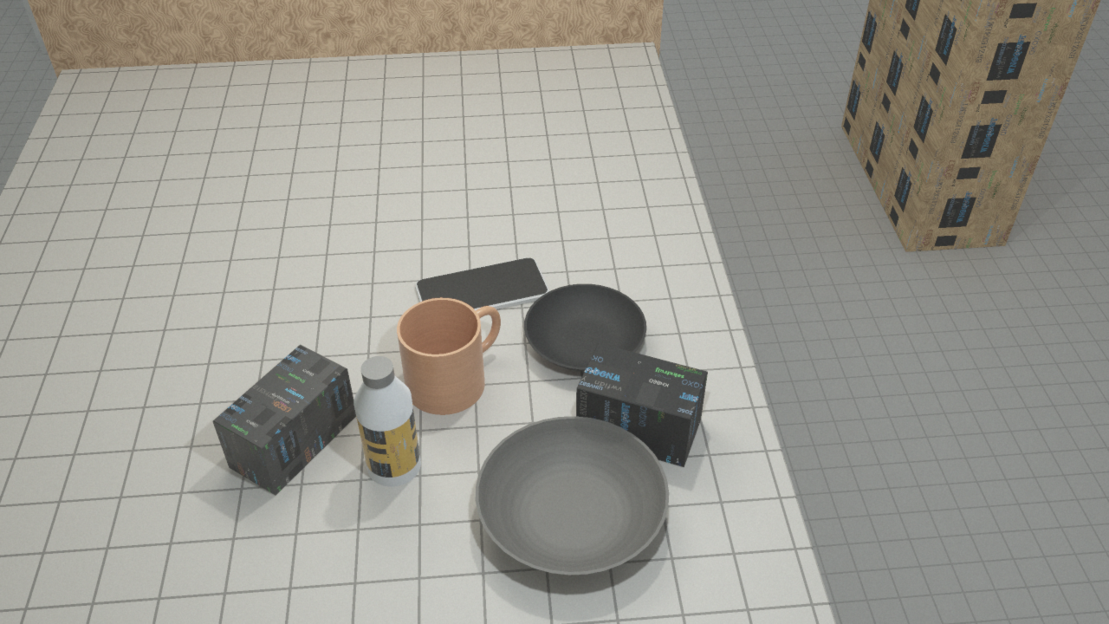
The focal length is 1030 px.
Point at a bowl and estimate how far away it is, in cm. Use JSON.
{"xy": [572, 495], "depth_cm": 103.0}
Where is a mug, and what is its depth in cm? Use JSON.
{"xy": [448, 372], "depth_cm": 106.7}
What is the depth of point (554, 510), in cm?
101.6
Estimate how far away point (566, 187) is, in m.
1.403
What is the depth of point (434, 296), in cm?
123.4
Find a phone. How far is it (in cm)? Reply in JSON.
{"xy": [488, 284], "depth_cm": 124.9}
